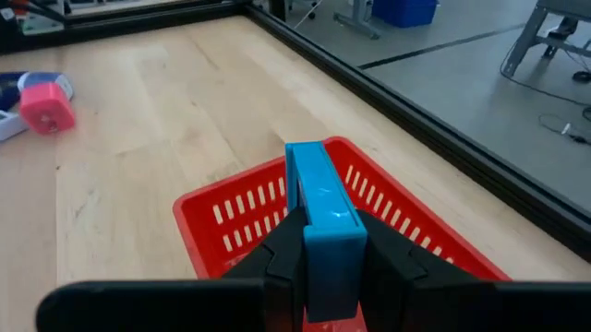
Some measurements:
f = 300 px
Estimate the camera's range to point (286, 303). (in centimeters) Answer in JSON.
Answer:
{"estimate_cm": 5.3}
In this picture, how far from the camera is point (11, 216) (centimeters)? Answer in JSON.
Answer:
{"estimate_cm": 22.0}
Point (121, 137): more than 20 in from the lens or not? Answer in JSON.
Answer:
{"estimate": false}
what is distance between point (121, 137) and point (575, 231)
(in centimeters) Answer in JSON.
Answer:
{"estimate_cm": 37.5}
